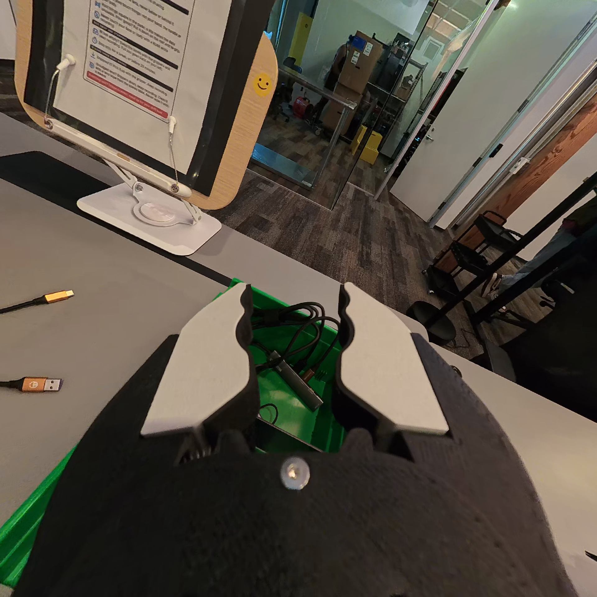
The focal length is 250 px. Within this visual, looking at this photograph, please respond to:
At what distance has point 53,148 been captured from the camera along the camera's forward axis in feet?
1.787

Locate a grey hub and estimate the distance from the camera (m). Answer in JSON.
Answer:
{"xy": [295, 381], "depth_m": 0.368}

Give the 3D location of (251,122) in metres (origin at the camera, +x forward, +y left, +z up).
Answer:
(0.347, 0.066, 0.244)

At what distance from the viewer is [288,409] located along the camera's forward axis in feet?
1.163

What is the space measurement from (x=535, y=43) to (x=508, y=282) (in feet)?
8.803

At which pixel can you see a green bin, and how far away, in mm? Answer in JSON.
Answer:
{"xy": [290, 410], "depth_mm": 355}

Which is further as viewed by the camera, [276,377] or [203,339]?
[276,377]

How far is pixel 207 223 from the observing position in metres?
0.566

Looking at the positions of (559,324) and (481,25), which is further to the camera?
(481,25)

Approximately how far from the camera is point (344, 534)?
0.139 ft

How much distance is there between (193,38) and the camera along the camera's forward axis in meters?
0.315

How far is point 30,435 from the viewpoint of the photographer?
243 millimetres

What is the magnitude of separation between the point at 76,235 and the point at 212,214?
1.583m

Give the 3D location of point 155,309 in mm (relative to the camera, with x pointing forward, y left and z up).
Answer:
(381, 217, -17)

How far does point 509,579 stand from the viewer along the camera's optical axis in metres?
0.038

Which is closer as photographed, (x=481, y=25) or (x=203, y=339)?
(x=203, y=339)

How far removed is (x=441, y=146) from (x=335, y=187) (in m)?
1.664

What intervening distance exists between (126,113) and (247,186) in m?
2.255

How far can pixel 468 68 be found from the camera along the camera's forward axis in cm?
320.3
